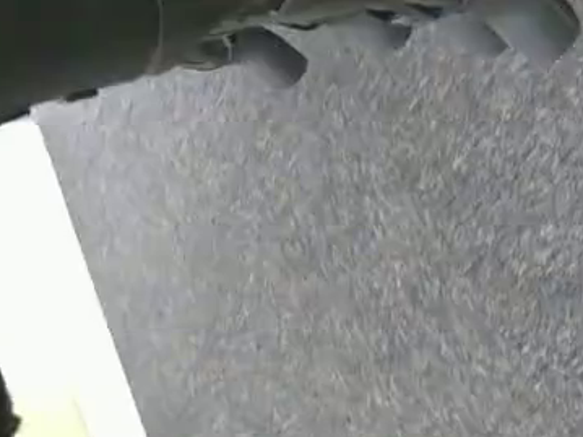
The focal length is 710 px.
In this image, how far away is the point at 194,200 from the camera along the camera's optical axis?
122.3 centimetres

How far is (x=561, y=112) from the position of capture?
0.63 m

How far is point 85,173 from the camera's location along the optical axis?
64.05 inches

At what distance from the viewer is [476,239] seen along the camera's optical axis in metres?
0.72

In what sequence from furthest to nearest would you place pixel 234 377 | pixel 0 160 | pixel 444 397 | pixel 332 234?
pixel 0 160 > pixel 234 377 > pixel 332 234 > pixel 444 397

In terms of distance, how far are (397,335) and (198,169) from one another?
0.51 meters

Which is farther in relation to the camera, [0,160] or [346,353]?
[0,160]

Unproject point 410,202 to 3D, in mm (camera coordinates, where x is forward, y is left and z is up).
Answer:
(795, -136, 18)

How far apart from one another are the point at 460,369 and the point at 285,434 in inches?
15.45

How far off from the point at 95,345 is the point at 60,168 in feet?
1.42

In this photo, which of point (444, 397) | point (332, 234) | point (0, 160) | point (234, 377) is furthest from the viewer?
point (0, 160)

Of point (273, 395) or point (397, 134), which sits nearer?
point (397, 134)

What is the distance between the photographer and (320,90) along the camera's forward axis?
3.012 feet

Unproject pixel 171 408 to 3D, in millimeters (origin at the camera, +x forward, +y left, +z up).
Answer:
(1354, 224, -362)

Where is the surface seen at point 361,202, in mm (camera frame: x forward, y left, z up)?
(867, -88, 19)

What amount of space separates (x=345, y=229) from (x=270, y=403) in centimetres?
33.4

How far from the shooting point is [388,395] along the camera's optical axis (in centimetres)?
84.4

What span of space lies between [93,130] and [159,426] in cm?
63.2

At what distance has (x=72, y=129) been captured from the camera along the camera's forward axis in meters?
1.68

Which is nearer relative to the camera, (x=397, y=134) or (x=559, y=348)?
(x=559, y=348)

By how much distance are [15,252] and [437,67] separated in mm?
1199

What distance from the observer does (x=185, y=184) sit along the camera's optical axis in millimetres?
1240

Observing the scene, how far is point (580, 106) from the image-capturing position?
0.61 metres
